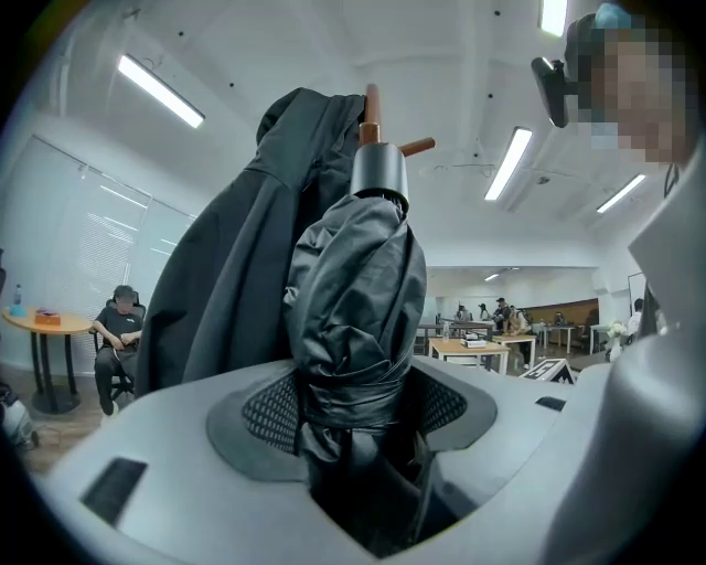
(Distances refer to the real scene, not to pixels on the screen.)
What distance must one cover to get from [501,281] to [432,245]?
2625 mm

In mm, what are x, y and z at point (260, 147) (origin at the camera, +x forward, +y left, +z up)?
(158, 116, 165)

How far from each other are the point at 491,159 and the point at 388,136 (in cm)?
173.0

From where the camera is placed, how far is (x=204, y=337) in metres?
0.082

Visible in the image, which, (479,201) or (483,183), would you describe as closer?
(483,183)

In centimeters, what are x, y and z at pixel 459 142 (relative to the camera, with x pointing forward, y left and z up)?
(186.4, -160.6, 211.1)

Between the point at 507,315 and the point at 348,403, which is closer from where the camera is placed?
the point at 348,403

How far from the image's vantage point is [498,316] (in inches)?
121.53

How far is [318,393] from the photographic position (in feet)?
0.273

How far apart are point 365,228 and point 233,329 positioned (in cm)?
11.1

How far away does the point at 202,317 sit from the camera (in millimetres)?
85

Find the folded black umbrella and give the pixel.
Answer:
[360,286]

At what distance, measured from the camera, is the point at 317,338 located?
84mm

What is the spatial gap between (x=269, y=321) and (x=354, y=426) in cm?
9.8

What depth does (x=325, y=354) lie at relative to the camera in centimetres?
8.1

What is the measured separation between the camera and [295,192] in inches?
6.34

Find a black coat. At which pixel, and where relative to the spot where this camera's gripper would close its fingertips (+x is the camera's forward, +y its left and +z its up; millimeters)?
[225, 266], offset (-9, 99, 63)

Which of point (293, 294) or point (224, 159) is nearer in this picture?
point (293, 294)

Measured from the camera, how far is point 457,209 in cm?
316.6
